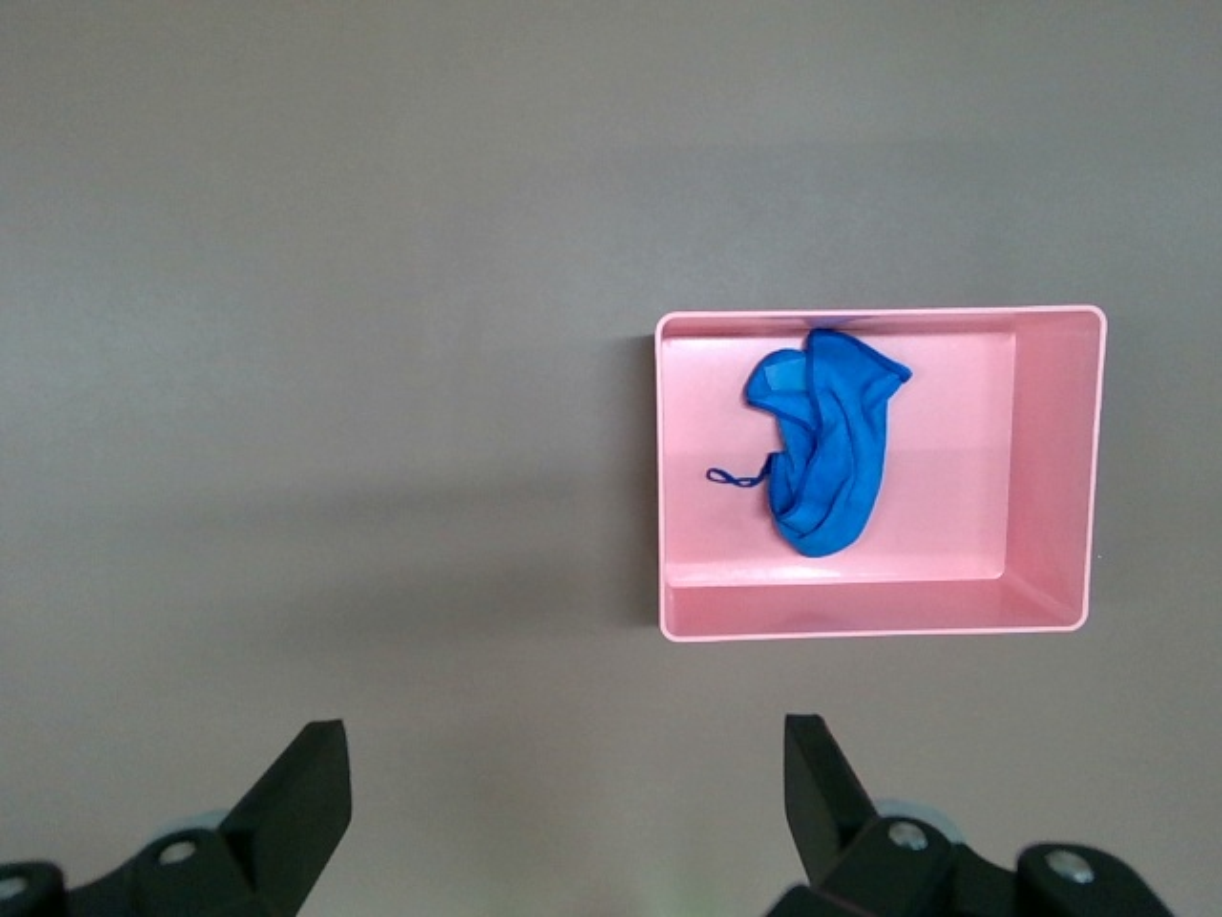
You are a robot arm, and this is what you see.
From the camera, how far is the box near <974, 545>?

64.7 centimeters

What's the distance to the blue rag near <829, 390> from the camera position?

60.9 centimeters

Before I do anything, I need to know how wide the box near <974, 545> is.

33.3 centimeters

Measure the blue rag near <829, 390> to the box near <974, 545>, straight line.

19.6 centimeters

